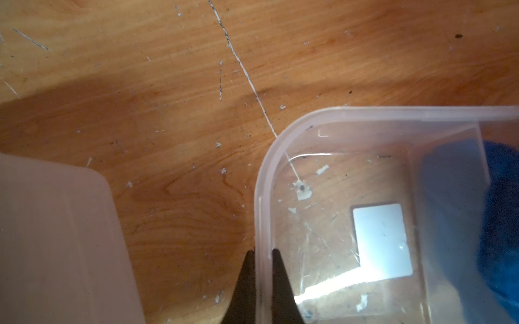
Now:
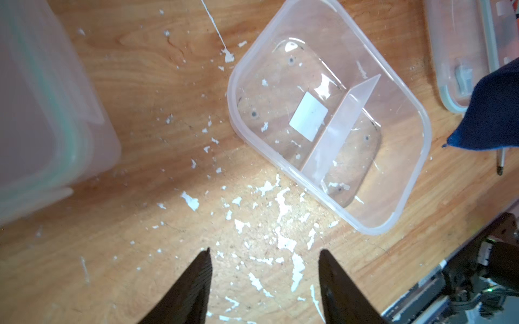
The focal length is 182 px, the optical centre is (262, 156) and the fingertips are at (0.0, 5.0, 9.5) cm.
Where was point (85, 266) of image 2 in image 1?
out of view
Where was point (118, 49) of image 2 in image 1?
[165, 200]
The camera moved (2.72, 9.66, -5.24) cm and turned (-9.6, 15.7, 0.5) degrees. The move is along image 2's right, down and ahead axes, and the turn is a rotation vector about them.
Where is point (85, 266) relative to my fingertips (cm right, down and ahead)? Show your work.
Match in image 1: out of view, so can't triangulate
Depth ≈ 14.8 cm
Right of the camera ≈ -14.4 cm
Down from the camera ≈ 8.4 cm
Offset = (right, down, depth) − fingertips = (-14.4, 8.4, 14.8) − (0.0, 5.0, 9.5) = (-14.4, 3.4, 5.3) cm
Would the fingertips close on that exact spot? no
